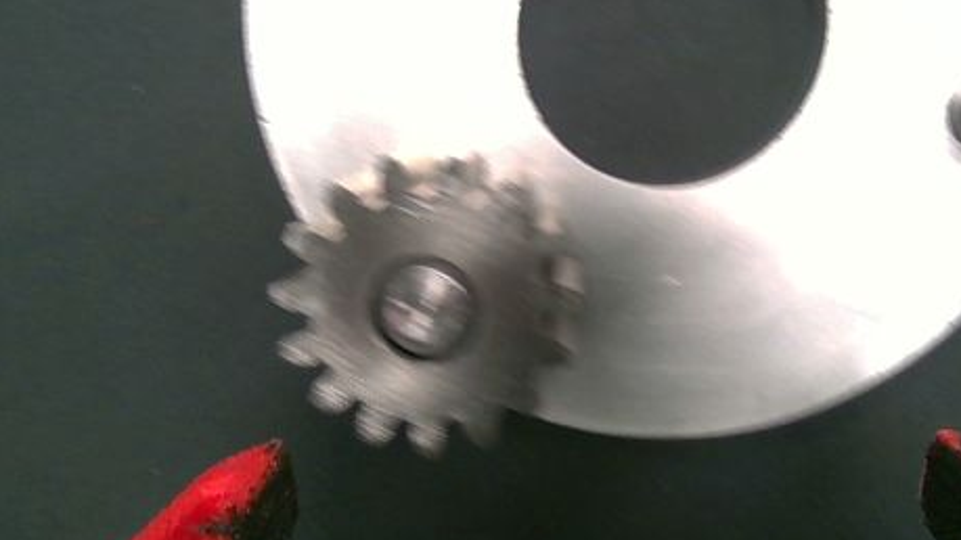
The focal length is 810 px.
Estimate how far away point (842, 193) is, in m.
0.135
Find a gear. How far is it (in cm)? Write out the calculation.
Pixel: (438, 289)
Edges: (340, 184), (503, 410)
Apparent size = sqrt((503 - 340)^2 + (410 - 184)^2) = 279 px
Physical size ≈ 3.9 cm
Depth = focal length * physical size / apparent size = 810 * 3.9 / 279 = 11.3 cm
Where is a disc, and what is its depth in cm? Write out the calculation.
Pixel: (765, 289)
Edges: (256, 96), (951, 96)
Apparent size = 951 - 256 = 695 px
Physical size ≈ 11.6 cm
Depth = focal length * physical size / apparent size = 810 * 11.6 / 695 = 13.5 cm
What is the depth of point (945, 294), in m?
0.137
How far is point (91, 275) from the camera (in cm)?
14.6
